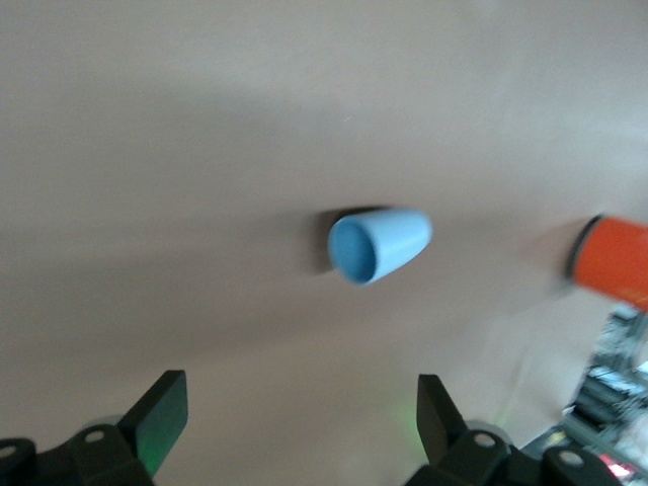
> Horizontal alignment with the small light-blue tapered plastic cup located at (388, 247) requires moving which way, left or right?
right
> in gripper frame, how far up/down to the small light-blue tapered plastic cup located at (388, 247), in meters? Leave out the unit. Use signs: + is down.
-0.040
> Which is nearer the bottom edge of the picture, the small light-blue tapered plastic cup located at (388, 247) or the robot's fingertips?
the robot's fingertips
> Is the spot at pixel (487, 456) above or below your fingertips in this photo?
below
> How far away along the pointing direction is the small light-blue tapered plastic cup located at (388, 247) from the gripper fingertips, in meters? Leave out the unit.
0.253
